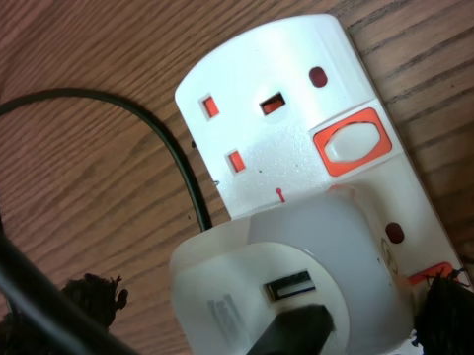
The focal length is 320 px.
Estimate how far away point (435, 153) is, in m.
0.114
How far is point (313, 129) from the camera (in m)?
0.103
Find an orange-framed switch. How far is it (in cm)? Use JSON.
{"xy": [351, 141], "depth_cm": 10.1}
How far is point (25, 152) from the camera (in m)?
0.204
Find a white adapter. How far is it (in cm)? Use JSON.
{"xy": [284, 266], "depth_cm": 7.7}
